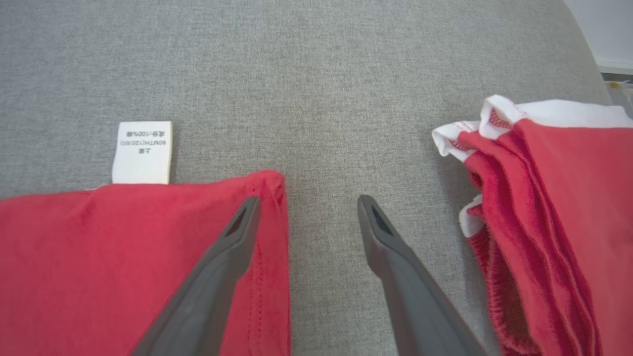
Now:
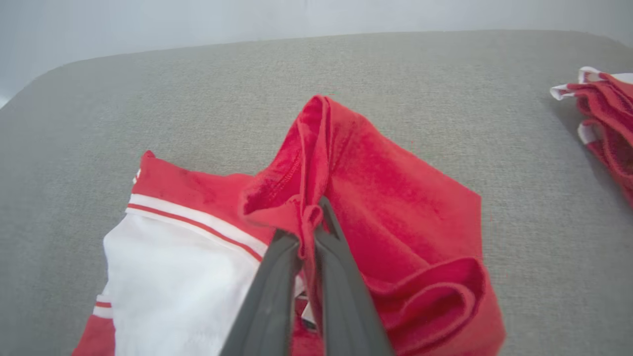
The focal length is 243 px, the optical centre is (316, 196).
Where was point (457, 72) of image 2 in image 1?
[292, 70]
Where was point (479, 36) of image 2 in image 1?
out of view
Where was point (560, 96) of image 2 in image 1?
[444, 149]
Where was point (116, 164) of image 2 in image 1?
out of view
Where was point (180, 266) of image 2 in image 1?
out of view
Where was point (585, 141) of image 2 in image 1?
[467, 234]
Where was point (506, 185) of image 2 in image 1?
[330, 342]
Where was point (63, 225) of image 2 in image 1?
out of view
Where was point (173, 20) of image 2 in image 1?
out of view
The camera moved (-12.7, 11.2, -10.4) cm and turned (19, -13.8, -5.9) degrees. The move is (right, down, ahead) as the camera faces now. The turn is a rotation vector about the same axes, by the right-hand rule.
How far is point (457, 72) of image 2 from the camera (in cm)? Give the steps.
Same point in image 1: (292, 70)
Lens distortion: small
Corrected for the turn = (292, 70) rotated by (-19, 13.8, 5.9) degrees = (359, 161)
Shift in x = 359 − 457 = -98 px
Pixels from centre = 359 − 316 = 43 px
Depth = (focal length × move right − pixels from centre × move ahead) / shift = (243 × (-12.7) − 43 × (-10.4)) / (-98) = (-3086.1 − (-447.2)) / (-98) = -2638.9 / (-98) = 26.9 cm
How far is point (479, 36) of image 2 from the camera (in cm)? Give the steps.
Same point in image 1: out of view, so can't triangulate
Depth ≈ 30.6 cm
